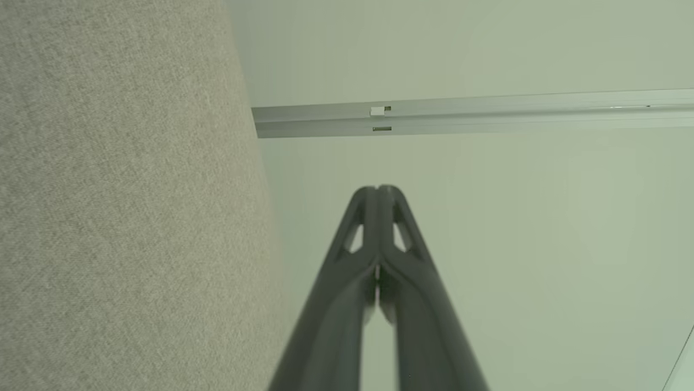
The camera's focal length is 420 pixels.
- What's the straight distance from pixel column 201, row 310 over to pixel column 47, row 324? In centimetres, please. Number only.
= 12.5
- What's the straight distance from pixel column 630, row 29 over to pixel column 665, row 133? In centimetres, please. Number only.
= 20.5
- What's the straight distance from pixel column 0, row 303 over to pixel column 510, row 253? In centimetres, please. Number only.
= 80.6
